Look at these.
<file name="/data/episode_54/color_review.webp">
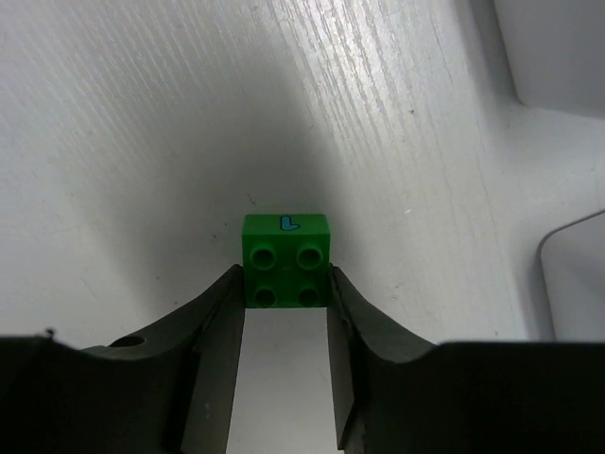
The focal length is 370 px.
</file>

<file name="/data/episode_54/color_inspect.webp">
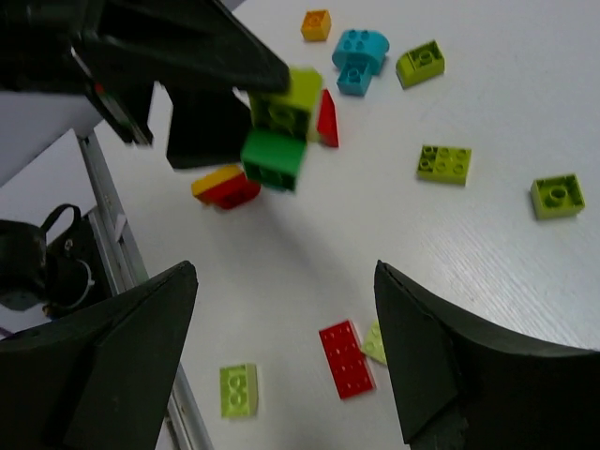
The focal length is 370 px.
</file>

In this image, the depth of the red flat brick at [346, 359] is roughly 0.33 m.
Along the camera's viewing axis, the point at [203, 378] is 0.40 m out.
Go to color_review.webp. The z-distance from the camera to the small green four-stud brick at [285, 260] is 0.13 m.
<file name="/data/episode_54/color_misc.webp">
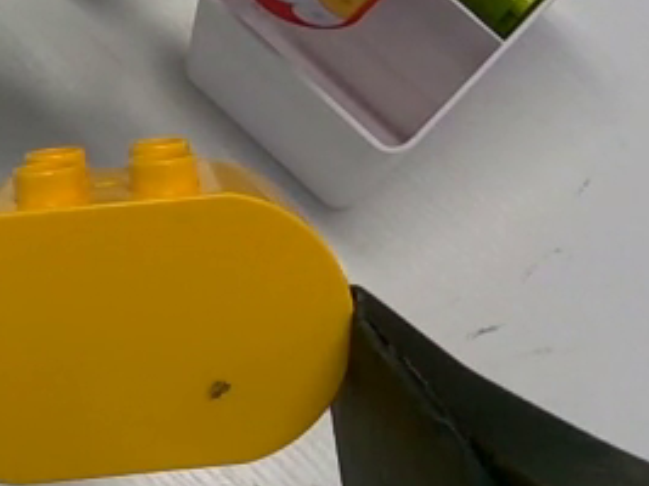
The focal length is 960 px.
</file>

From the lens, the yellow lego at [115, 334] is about 0.12 m away.
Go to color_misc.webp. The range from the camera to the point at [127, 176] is 0.13 m.
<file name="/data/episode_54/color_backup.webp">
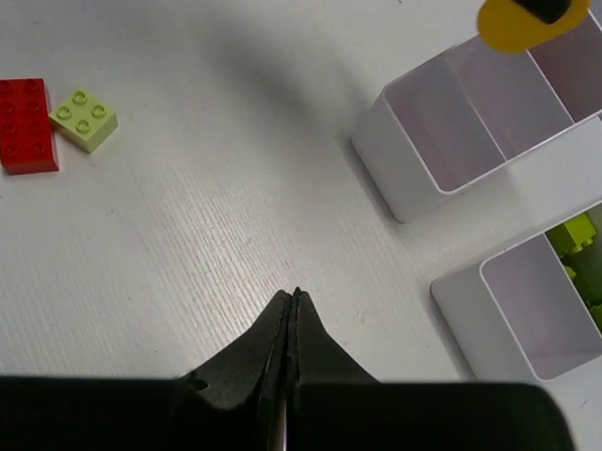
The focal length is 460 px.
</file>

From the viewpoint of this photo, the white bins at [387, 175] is 0.37 m away.
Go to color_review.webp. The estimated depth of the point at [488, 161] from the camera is 0.14 m.
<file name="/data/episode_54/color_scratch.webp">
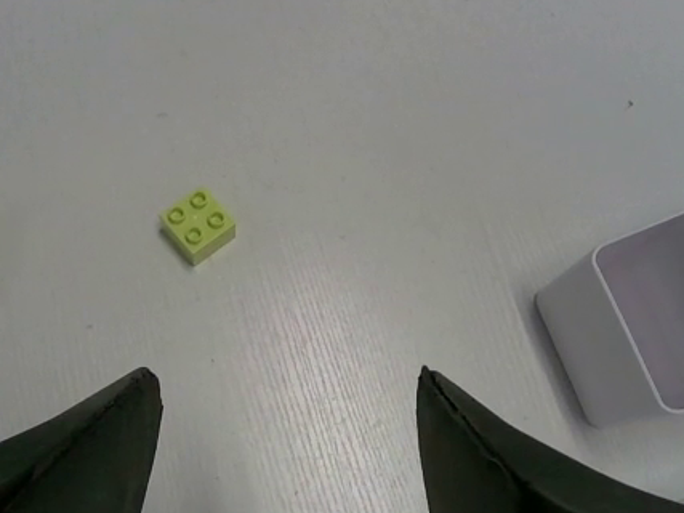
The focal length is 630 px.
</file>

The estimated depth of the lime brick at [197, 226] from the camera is 0.36 m.
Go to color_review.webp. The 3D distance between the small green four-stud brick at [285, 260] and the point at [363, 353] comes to 0.07 m.
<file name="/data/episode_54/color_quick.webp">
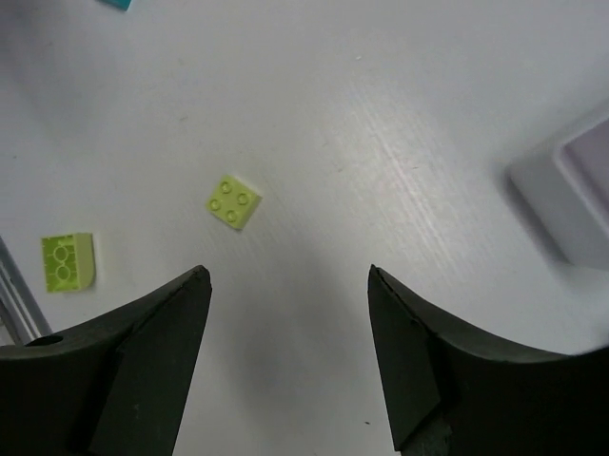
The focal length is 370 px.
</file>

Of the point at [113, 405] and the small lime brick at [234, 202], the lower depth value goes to the point at [113, 405].
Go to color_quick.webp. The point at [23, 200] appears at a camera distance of 0.33 m.
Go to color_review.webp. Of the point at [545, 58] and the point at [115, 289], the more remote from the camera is the point at [115, 289].
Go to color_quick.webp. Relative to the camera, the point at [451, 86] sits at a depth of 0.29 m.
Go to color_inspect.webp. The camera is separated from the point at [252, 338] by 0.39 m.
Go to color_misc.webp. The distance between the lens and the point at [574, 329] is 0.40 m.
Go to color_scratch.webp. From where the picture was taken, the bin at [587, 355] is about 0.36 m away.
